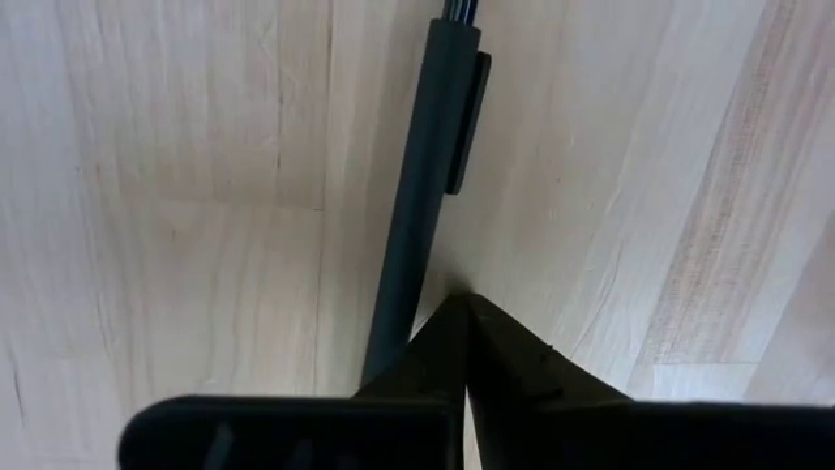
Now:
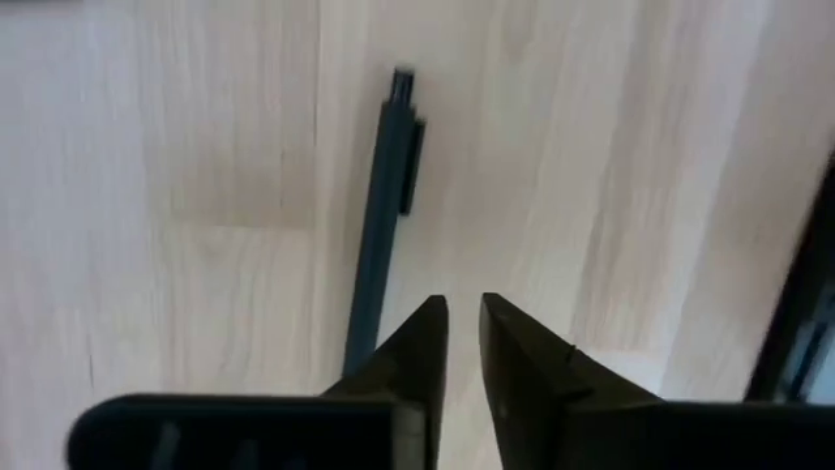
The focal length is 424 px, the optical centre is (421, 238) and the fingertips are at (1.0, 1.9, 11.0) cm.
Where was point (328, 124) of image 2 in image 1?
[348, 54]
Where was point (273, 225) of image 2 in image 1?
[267, 201]
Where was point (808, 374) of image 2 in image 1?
out of view
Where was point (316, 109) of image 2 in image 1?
[331, 29]
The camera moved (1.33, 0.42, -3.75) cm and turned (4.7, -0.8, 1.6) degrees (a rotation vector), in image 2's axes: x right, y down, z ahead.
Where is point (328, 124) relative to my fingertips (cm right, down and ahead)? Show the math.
Same point in image 1: (348, 54)
Lens distortion: small
Without the rotation = (348, 54) rotated by (-4.7, 0.8, -1.6) degrees = (352, 96)
Parallax in y = 96 - 124 = -28 px
Pixels from centre = 96 - 238 = -142 px
Depth = (focal length * move down - pixels from centre * move ahead) / parallax = (424 * 0.42 - (-142) * (-3.75)) / (-28) = (178.08 - 532.5) / (-28) = -354.42 / (-28) = 12.7 cm
Right of the camera = (x - centre x) * depth / focal length = (328 - 421) * 12.7 / 424 = -2.8 cm
Down from the camera = (y - centre y) * depth / focal length = (124 - 238) * 12.7 / 424 = -3.4 cm
Offset = (right, down, depth) - fingertips = (-2.8, -3.4, 12.7) - (1.0, 1.9, 11.0) = (-3.8, -5.3, 1.7) cm
If I closed now, would that point be between the fingertips? no
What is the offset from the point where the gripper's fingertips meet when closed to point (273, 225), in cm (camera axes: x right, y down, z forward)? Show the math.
Same point in image 1: (267, 201)
Lens distortion: small
Without the rotation = (267, 201) rotated by (-4.7, 0.8, -1.6) degrees = (274, 240)
Parallax in y = 240 - 225 = 15 px
Pixels from centre = 240 - 238 = 2 px
Depth = (focal length * move down - pixels from centre * move ahead) / parallax = (424 * 0.42 - 2 * (-3.75)) / 15 = (178.08 - (-7.5)) / 15 = 185.58 / 15 = 12.4 cm
Right of the camera = (x - centre x) * depth / focal length = (273 - 421) * 12.4 / 424 = -4.3 cm
Down from the camera = (y - centre y) * depth / focal length = (225 - 238) * 12.4 / 424 = -0.4 cm
Offset = (right, down, depth) - fingertips = (-4.3, -0.4, 12.4) - (1.0, 1.9, 11.0) = (-5.3, -2.3, 1.4) cm
If I closed now, would that point be between the fingertips? no
